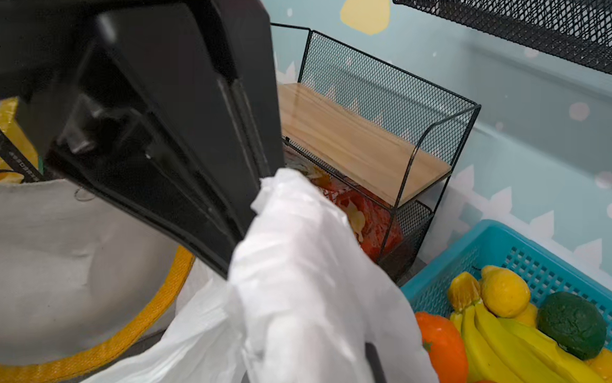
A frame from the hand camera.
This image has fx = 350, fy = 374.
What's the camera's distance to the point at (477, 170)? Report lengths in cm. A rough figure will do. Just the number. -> 49
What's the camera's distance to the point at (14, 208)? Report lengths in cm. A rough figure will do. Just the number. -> 20
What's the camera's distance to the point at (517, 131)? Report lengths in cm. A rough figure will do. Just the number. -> 44
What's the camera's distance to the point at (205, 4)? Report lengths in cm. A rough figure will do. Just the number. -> 9
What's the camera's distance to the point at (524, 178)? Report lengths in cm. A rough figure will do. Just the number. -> 45
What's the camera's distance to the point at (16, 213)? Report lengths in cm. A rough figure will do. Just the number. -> 21
